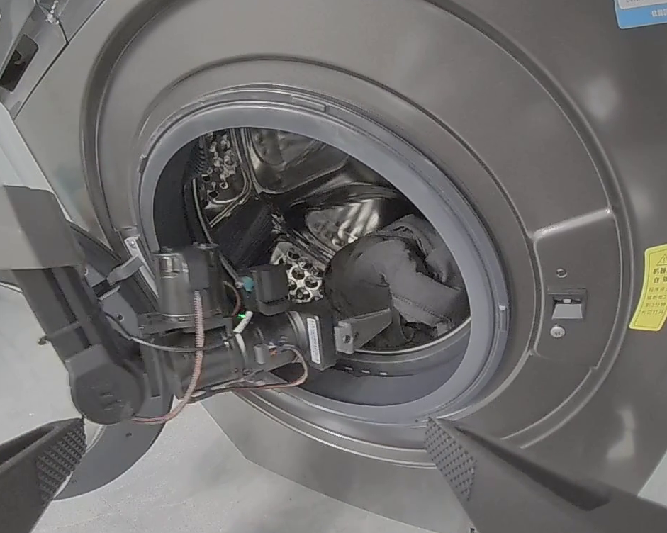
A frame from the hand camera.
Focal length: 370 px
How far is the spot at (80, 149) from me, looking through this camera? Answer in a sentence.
Looking through the camera, the spot at (80, 149) is about 28.0cm away.
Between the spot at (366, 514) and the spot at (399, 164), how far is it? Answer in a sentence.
The vector from the spot at (399, 164) to the spot at (366, 514) has a length of 58.1cm.
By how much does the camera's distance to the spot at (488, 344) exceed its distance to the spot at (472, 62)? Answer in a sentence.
With the spot at (472, 62) set to zero depth, the spot at (488, 344) sits at 9.2cm.
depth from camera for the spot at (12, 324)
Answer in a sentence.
The picture puts the spot at (12, 324) at a depth of 29.2cm.
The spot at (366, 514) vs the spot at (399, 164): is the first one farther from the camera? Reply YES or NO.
YES
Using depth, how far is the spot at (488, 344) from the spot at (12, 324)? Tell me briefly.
Straight-line distance, the spot at (488, 344) to the spot at (12, 324): 43.4cm.
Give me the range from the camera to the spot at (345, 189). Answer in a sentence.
The camera's distance to the spot at (345, 189) comes out to 55.9cm.
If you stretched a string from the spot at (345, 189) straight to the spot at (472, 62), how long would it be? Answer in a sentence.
Measured point to point, the spot at (345, 189) and the spot at (472, 62) are 42.2cm apart.
